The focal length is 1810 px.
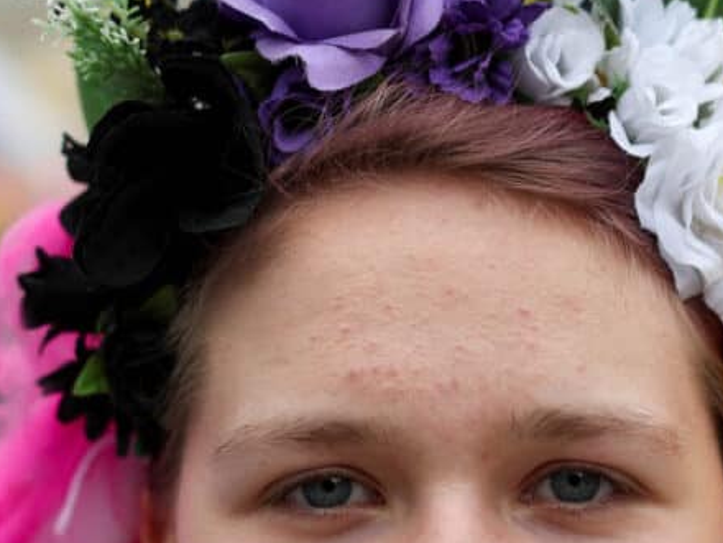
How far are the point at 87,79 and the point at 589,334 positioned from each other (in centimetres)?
56

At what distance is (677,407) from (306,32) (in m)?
0.48

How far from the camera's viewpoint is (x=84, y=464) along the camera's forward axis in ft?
6.25

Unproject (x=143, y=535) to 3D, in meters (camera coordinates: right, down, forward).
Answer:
(-0.22, 0.27, 1.86)

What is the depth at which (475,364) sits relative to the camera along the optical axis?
150 cm

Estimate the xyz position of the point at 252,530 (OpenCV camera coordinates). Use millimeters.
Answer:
(-93, 222, 1572)

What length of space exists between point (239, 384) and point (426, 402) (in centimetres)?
19

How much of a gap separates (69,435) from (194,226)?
418 mm

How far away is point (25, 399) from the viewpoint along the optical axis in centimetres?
202

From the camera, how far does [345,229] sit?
1.59 m

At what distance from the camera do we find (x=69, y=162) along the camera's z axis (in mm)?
1724

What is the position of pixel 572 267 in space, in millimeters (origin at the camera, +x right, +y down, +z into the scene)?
(183, -3, 1563)

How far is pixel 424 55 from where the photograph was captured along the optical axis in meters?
1.67

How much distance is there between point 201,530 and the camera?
161 centimetres

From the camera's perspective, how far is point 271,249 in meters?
1.62

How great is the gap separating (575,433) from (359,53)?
403 mm

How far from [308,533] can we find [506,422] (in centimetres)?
20

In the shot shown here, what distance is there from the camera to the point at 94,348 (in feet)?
5.88
